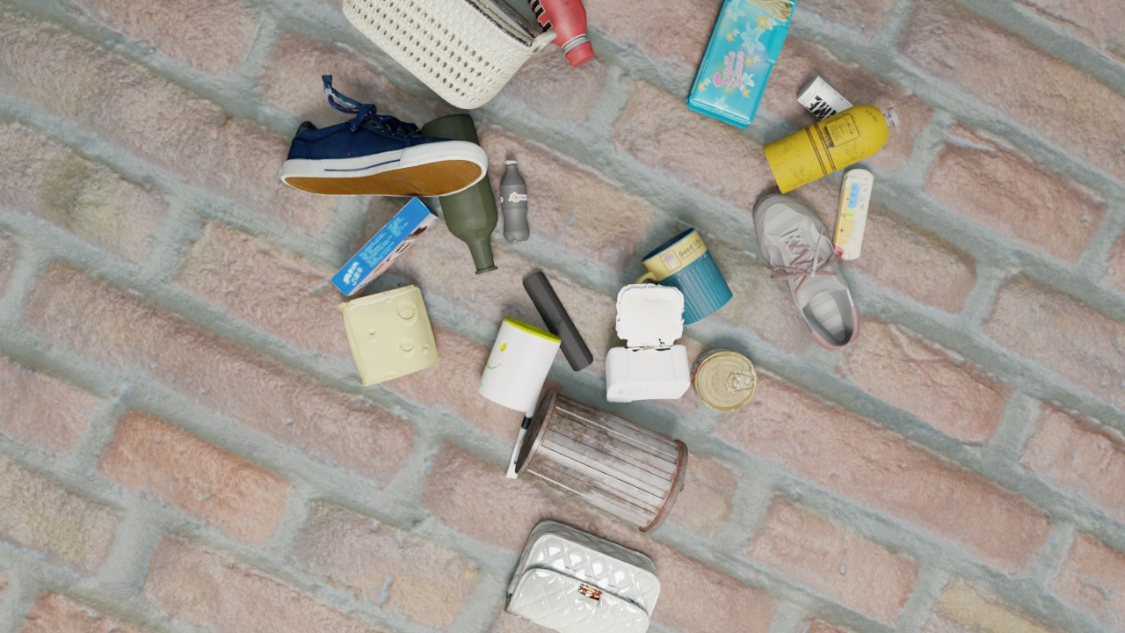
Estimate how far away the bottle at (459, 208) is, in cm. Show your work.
Edge pixels: (444, 116), (487, 272)
Actual span ~ 21.5 cm
Apparent span = sqrt((487 - 444)**2 + (272 - 116)**2) = 162 px
Focal length ~ 810 px
Depth = focal length * actual span / apparent span = 810 * 21.5 / 162 = 107.5 cm
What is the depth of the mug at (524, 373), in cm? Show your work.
Edge pixels: (534, 325), (502, 405)
Actual span ~ 11.5 cm
Apparent span = sqrt((534 - 502)**2 + (405 - 325)**2) = 86 px
Depth = focal length * actual span / apparent span = 810 * 11.5 / 86 = 108.3 cm
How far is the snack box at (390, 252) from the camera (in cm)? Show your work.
Edge pixels: (340, 291), (427, 206)
Actual span ~ 16.0 cm
Apparent span = sqrt((427 - 340)**2 + (291 - 206)**2) = 122 px
Depth = focal length * actual span / apparent span = 810 * 16.0 / 122 = 106.2 cm
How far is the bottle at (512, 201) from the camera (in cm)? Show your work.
Edge pixels: (510, 159), (517, 242)
Actual span ~ 11.2 cm
Apparent span = sqrt((517 - 510)**2 + (242 - 159)**2) = 83 px
Depth = focal length * actual span / apparent span = 810 * 11.2 / 83 = 109.3 cm
